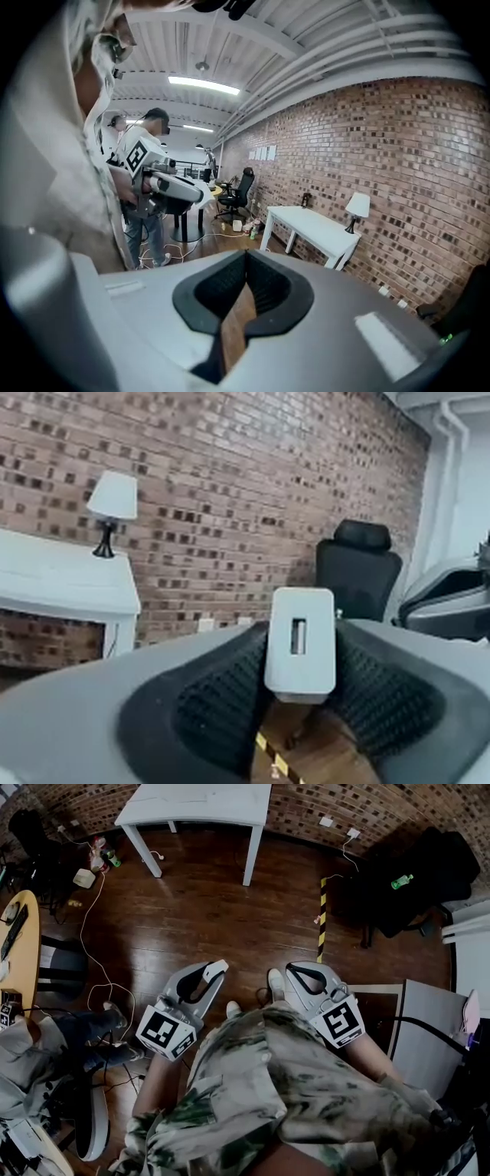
Q: How much distance separates the camera from the small white-shaded lamp located at column 111, row 502?
a. 6.07 m b. 1.80 m c. 3.31 m d. 0.98 m
A: d.
Q: Seen from the camera, which is farther off, the surface at column 98, row 598 or the surface at column 368, row 559?
a. the surface at column 98, row 598 b. the surface at column 368, row 559
A: b.
Q: The surface at column 181, row 398 is how far from the camera?
a. 1.07 m b. 0.64 m c. 0.38 m
A: a.
Q: The surface at column 50, row 424 nearer to the lens than the surface at column 364, row 393?
a. No b. Yes
A: b.
Q: What distance is the surface at column 469, row 533 from the camera at?
a. 3.92 m b. 1.82 m
A: b.
Q: Give an estimate of the distance between the surface at column 325, row 545 and the small white-shaded lamp located at column 111, row 502.
a. 0.58 m b. 0.82 m c. 1.61 m d. 1.15 m
A: d.
